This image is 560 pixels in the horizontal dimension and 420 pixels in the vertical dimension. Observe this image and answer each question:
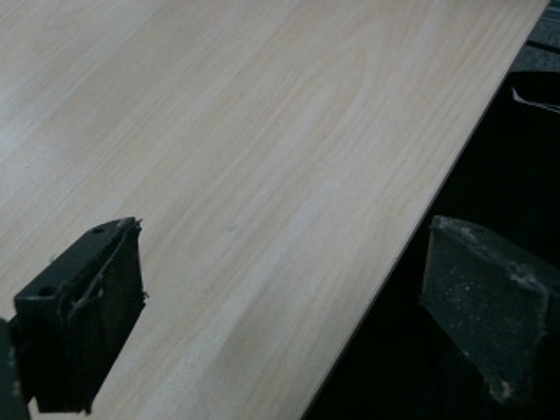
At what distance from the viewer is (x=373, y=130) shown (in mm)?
160

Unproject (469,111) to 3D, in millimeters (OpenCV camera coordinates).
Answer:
(76, -40, 158)

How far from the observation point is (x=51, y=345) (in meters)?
0.062

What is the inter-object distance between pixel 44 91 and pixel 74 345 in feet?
0.630

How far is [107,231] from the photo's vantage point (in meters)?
0.087

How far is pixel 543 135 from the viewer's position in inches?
9.54

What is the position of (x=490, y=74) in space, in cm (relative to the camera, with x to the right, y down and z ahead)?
(8.8, -5.7, 16.4)

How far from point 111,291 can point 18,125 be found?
16.9 centimetres

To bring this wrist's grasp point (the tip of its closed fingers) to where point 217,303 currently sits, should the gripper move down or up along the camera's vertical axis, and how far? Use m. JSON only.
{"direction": "down", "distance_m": 0.026}

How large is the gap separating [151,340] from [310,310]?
2.29 inches

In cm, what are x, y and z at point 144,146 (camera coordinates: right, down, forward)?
(-6.4, -3.0, 17.5)

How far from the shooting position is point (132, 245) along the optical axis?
92 millimetres

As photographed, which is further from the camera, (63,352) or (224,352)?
(224,352)

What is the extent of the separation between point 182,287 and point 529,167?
0.212 meters

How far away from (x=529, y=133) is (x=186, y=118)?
20.9cm

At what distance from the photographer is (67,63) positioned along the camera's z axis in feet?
0.695

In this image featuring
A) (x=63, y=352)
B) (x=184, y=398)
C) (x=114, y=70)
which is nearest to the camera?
(x=63, y=352)

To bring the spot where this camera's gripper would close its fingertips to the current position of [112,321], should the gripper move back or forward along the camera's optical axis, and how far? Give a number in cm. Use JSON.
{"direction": "back", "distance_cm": 3.4}

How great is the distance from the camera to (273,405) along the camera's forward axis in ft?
0.392

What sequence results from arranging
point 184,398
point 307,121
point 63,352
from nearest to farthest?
point 63,352, point 184,398, point 307,121

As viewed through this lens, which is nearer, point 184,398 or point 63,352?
point 63,352

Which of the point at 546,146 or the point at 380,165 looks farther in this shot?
the point at 546,146

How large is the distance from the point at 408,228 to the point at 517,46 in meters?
0.099

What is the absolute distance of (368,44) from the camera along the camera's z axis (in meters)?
0.182

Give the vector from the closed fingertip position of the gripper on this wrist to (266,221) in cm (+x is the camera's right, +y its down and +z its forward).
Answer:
(-0.7, -0.3, 3.4)

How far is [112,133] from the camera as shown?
0.181 metres

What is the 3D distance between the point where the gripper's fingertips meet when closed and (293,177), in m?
0.047
